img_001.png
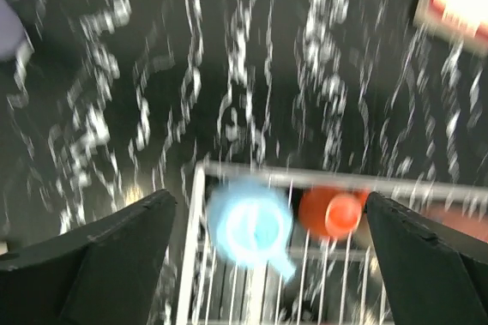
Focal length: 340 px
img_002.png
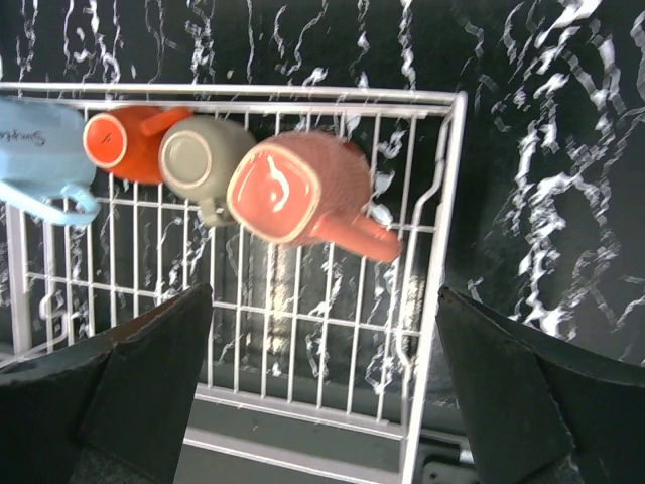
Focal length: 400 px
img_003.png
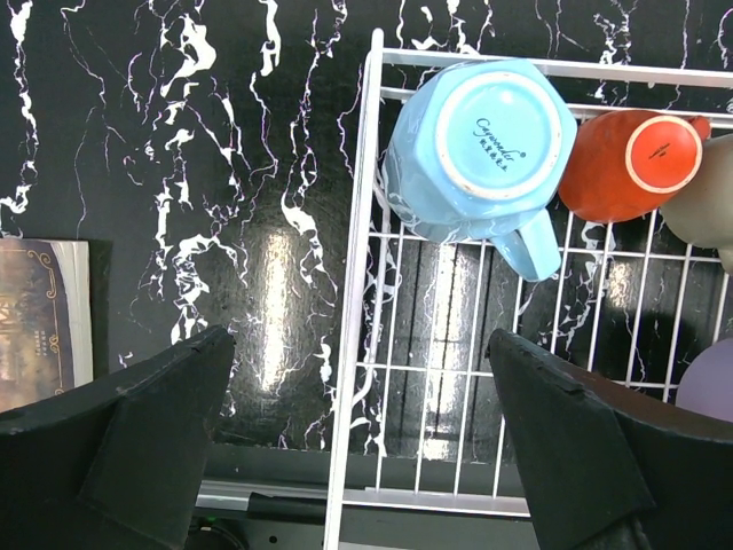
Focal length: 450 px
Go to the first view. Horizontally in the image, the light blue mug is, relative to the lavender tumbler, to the right.
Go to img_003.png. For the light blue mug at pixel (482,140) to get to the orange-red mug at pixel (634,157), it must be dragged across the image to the right.
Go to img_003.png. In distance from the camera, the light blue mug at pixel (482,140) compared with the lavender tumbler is closer.
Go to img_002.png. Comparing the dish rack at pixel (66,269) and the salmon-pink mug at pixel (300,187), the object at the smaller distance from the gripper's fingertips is the salmon-pink mug.
